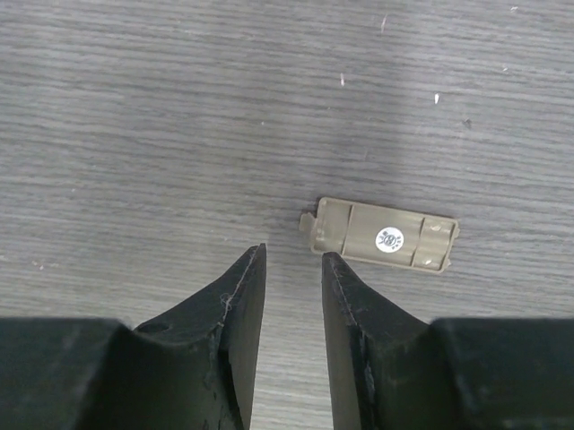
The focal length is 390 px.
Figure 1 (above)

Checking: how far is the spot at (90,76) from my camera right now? about 14.6 centimeters
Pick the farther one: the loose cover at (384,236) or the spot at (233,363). the loose cover at (384,236)
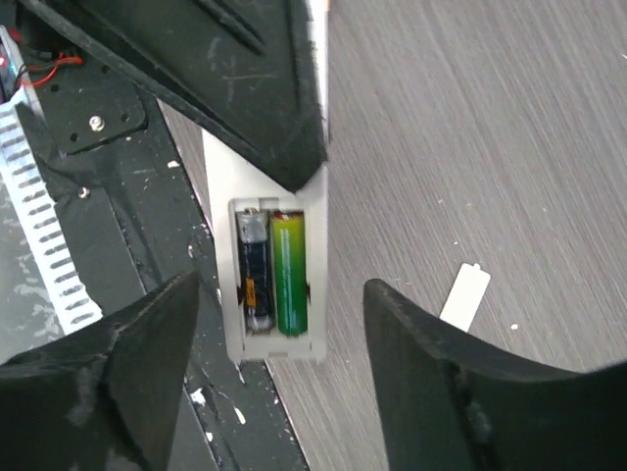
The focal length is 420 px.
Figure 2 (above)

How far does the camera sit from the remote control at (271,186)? about 12.2 centimeters
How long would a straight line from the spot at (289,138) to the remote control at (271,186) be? about 1.8 centimeters
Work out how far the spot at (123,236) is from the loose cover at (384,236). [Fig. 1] about 10.9 centimeters
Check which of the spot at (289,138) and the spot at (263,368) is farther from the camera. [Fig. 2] the spot at (263,368)
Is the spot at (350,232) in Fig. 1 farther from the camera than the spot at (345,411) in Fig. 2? no
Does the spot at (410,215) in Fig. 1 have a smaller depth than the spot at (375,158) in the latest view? yes
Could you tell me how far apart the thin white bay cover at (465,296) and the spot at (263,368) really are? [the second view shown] about 16.7 centimeters
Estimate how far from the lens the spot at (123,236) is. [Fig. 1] about 16.7 centimeters
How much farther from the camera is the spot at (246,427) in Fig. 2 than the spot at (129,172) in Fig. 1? 15.8 centimeters
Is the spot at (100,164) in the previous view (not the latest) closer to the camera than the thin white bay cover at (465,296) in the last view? yes
